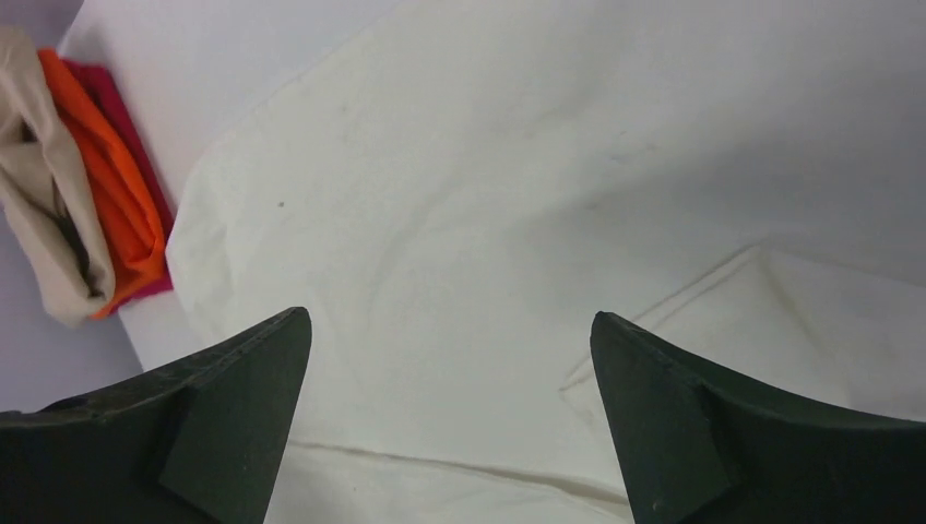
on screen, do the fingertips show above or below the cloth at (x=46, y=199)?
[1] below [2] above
[1]

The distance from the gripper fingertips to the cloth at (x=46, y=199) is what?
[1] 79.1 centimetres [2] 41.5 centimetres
[2]

